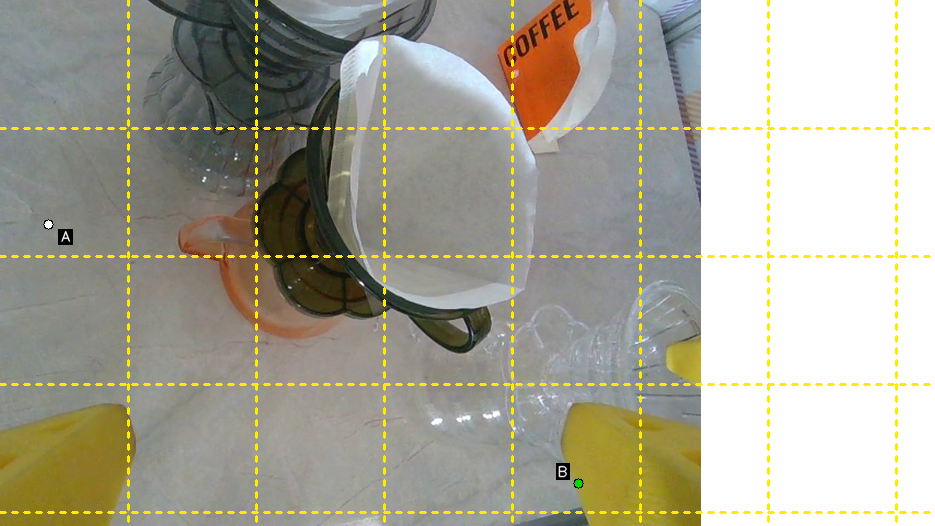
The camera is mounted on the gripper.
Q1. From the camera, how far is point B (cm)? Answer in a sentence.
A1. Point B sits about 8.8 centimeters away.

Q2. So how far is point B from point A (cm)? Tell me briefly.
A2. About 28.0 centimeters apart.

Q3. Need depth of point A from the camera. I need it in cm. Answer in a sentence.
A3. Point A sits about 24.7 centimeters away.

